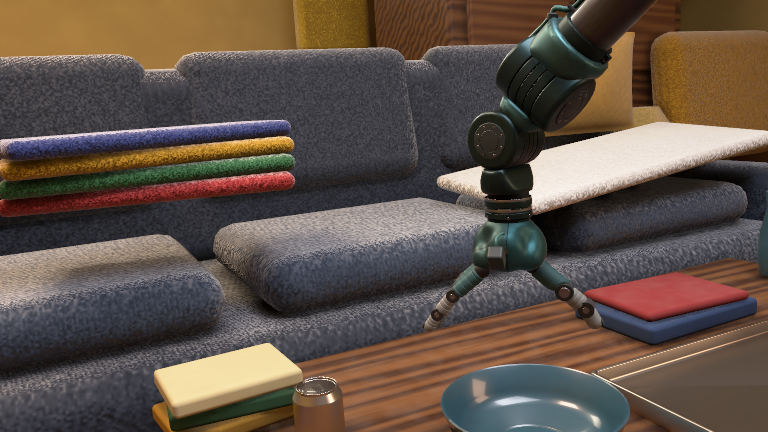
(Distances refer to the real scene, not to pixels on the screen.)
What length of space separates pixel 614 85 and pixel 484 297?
123.2cm

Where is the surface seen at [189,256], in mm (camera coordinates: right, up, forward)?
(-449, -93, 1501)

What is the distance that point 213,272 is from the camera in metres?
1.841

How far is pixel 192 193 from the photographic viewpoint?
126.9 cm

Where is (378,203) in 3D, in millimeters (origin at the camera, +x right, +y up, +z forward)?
(-17, 39, 2049)

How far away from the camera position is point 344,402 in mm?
1122

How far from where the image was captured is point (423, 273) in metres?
1.511

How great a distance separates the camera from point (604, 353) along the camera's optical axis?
4.126 feet

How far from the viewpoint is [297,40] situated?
3.522 m

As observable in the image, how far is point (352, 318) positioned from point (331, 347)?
0.086 m

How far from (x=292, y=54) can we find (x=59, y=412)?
1.267 meters

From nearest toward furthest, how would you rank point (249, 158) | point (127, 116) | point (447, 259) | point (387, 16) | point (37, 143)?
point (37, 143)
point (249, 158)
point (447, 259)
point (127, 116)
point (387, 16)

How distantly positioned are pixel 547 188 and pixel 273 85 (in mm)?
882

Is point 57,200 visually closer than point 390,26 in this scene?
Yes

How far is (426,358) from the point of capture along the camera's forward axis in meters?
1.289

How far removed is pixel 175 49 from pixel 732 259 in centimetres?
284.2

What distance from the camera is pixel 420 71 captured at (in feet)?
7.293

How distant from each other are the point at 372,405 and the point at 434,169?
1292 mm

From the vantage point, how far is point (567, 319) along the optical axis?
1.456 metres

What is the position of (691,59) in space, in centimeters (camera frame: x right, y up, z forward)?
(140.6, 71.5, 297.6)

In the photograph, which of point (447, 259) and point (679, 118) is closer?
point (447, 259)

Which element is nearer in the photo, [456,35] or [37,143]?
[37,143]

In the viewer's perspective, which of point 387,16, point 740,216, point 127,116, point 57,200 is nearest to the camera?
point 57,200
